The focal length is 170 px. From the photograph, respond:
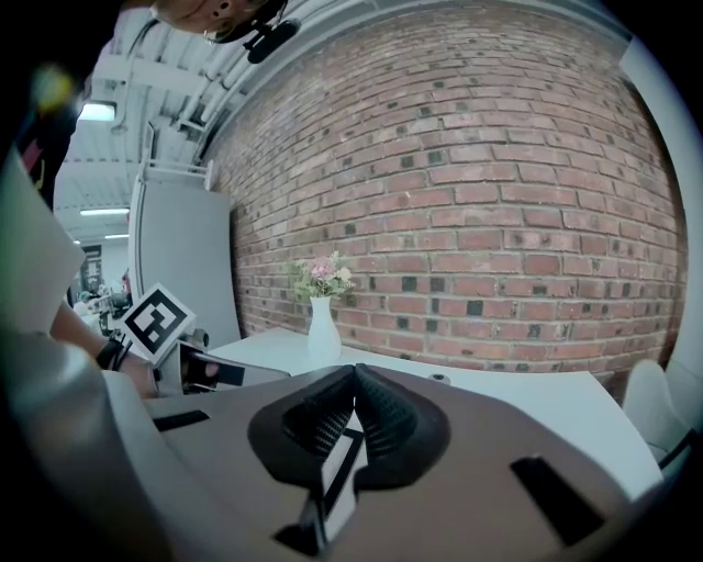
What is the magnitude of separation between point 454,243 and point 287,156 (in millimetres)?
815

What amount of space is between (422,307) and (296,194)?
2.176 feet

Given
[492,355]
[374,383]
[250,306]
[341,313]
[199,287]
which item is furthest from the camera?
[250,306]

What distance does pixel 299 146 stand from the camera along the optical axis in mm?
619

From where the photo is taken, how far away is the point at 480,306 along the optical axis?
1.253 ft

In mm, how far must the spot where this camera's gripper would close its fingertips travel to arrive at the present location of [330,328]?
390

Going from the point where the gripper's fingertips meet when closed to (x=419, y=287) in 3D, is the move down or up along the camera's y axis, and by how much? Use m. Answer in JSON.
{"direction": "up", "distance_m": 0.038}

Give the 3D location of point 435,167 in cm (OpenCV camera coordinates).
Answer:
(23.2, -32.4, 39.0)

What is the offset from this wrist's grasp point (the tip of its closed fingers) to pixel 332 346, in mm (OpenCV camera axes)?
(-55, 139, 371)

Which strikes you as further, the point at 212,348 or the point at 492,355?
the point at 212,348

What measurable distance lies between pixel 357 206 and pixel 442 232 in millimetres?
275

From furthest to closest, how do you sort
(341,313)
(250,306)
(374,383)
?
1. (250,306)
2. (341,313)
3. (374,383)

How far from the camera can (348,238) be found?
1.819ft

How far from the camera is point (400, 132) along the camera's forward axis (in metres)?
0.416

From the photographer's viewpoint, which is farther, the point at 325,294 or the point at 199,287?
the point at 199,287

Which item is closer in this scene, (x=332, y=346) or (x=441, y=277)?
(x=441, y=277)

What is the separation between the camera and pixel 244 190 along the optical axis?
882 millimetres

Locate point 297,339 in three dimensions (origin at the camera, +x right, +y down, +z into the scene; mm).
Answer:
(-238, 246, 668)

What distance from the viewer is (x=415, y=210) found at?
17.28 inches

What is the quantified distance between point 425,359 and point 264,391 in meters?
0.520

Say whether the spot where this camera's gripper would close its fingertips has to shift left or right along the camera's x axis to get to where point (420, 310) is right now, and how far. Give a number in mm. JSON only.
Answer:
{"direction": "right", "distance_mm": 202}

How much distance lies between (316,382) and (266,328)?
3.235ft

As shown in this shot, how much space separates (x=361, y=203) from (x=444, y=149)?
0.300 metres

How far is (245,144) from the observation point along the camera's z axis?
2.847ft

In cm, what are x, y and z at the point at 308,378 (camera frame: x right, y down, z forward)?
(-2.6, 5.5, 8.6)

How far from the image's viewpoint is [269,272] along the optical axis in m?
0.808

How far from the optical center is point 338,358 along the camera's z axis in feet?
1.655
